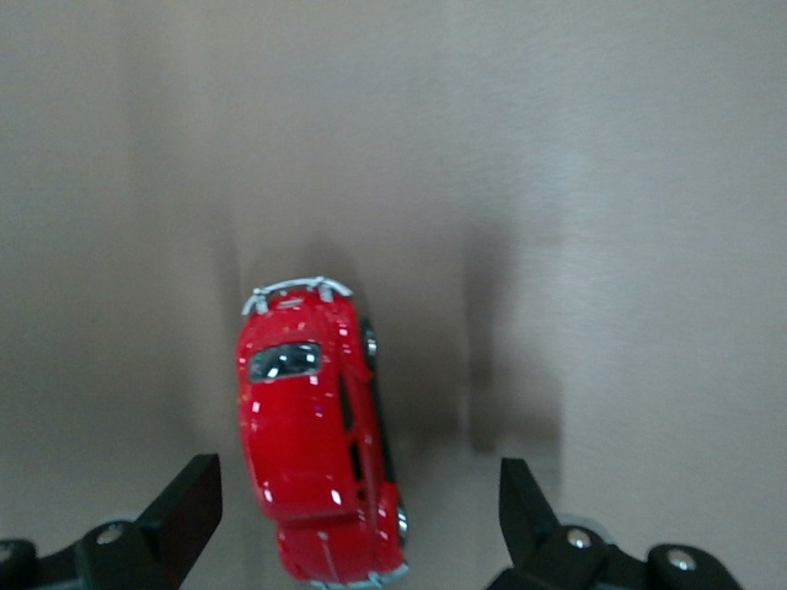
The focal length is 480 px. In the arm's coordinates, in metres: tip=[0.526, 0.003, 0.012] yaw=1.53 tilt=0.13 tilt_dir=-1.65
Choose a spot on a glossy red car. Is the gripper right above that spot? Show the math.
Glossy red car: at (312, 435)
Spot straight below the gripper: (365, 470)
Error right in the image ≈ -0.009 m
Error up in the image ≈ 0.024 m
Image right, in the arm's axes = (cos(yaw), sin(yaw)) = (cos(1.53), sin(1.53)) = (0.041, 0.999)
Image up, in the arm's axes = (-sin(yaw), cos(yaw)) = (-0.999, 0.041)
Move = error right * image right + error up * image up = -0.009 * (0.041, 0.999) + 0.024 * (-0.999, 0.041) = (-0.024, -0.008) m
Target = tip + move = (0.526, 0.003) + (-0.024, -0.008) = (0.502, -0.005) m
Length of the move = sqrt((-0.024)^2 + (-0.008)^2) = 0.025 m
Lined up (within 0.02 m)? 0.025 >= 0.02, so no
